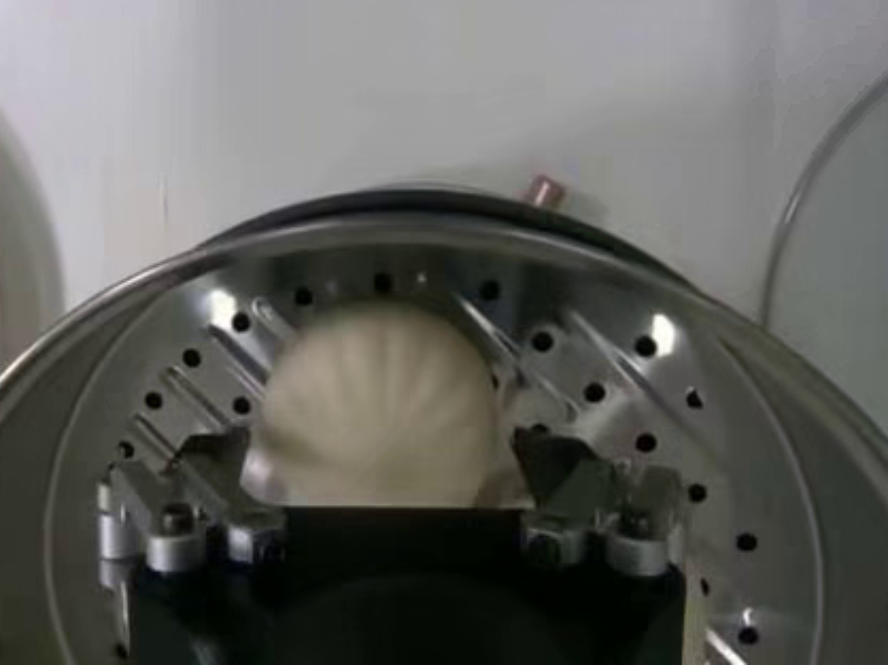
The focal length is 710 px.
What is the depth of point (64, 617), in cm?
28.3
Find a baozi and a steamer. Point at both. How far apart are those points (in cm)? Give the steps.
Baozi: pixel (374, 406), depth ≈ 23.1 cm
Steamer: pixel (682, 436), depth ≈ 23.5 cm
Offset across the image ≈ 10.4 cm
Depth offset = 23.5 − 23.1 = 0.4 cm
Distance = √(offset across the image² + depth offset²) = √(10.4² + 0.4²) = 10.4 cm
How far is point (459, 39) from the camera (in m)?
0.362
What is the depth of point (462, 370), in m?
0.238
